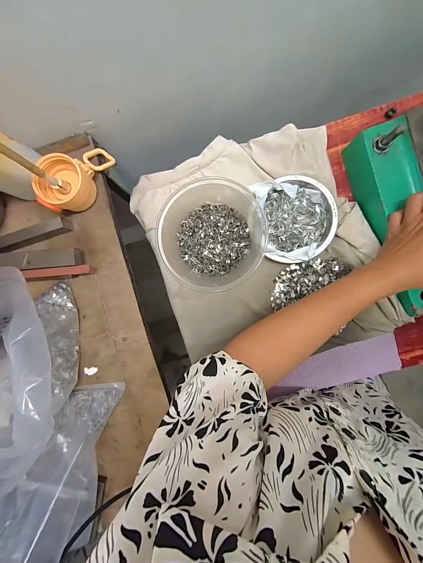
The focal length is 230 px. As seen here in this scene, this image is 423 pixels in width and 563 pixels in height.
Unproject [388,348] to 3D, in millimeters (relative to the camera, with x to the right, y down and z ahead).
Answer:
(272, 103, 347)

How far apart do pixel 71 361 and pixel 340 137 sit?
0.532 meters

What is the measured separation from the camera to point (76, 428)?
0.335 meters

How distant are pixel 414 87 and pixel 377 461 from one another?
0.631m

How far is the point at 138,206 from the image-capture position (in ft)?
1.238

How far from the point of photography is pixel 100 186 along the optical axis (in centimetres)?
33.8

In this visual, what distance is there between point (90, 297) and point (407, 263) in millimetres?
404

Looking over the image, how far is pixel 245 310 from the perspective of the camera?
34.9cm

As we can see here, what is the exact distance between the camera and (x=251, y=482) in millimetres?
161

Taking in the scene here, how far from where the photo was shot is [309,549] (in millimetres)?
125

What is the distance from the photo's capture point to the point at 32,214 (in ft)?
1.135

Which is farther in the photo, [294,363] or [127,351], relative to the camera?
[127,351]

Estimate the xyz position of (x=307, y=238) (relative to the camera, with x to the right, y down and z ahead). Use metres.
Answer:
(0.145, -0.066, 0.343)

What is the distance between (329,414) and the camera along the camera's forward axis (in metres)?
0.253

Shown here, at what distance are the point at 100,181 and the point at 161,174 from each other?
0.091 m

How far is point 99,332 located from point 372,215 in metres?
0.435

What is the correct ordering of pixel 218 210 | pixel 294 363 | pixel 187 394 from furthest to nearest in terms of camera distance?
pixel 218 210 → pixel 294 363 → pixel 187 394

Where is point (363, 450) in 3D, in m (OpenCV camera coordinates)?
(0.142, 0.158, 0.211)

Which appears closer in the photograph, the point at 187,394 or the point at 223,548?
the point at 223,548

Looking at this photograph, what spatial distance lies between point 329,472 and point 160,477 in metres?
0.120

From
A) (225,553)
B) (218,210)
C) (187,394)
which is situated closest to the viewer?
(225,553)

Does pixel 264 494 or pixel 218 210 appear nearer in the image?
pixel 264 494

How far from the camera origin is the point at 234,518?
0.449 ft
